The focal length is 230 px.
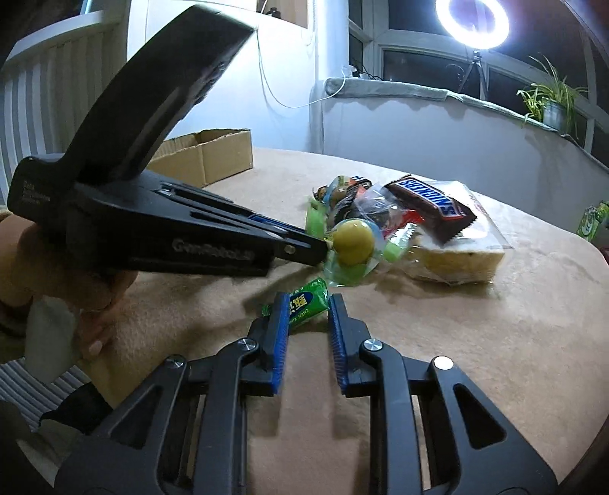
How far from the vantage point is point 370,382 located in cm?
6.5

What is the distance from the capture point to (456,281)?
13.7 centimetres

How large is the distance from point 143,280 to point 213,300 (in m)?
0.068

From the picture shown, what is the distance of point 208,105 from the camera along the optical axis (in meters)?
0.425

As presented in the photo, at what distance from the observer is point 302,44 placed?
1.902ft

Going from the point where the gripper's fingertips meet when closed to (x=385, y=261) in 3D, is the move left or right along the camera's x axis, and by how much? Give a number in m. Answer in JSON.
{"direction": "right", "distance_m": 0.050}

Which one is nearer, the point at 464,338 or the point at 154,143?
the point at 154,143

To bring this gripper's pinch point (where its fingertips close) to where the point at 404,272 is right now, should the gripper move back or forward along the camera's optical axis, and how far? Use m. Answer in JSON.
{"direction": "forward", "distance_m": 0.024}

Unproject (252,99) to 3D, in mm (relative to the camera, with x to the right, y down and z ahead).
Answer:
(-140, -371, 524)

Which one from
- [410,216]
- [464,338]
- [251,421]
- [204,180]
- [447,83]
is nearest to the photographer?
[251,421]

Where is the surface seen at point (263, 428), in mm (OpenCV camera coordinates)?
(-18, 80, 75)

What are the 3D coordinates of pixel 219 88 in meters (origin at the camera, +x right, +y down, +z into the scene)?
(-0.196, -0.347, 0.426)

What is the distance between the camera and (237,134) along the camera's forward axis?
31.1 centimetres

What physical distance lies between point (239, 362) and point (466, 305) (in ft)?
0.470

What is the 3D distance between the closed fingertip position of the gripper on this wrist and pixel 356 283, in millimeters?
39

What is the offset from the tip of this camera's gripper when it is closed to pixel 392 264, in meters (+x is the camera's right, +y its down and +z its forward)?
(0.054, -0.022, 0.011)

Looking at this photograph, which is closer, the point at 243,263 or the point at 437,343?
the point at 243,263

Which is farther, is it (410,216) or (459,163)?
(459,163)

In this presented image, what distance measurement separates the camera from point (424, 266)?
0.137 meters

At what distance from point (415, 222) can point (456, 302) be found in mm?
63

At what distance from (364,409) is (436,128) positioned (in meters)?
0.776

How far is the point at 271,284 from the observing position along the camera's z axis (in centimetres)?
15.0

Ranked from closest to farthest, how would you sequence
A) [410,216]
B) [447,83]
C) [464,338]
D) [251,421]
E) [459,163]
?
[251,421] → [464,338] → [410,216] → [459,163] → [447,83]

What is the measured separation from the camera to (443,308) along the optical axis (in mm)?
127

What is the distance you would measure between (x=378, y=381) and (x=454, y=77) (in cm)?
162.6

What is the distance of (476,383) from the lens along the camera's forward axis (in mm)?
81

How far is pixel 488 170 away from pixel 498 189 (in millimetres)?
76
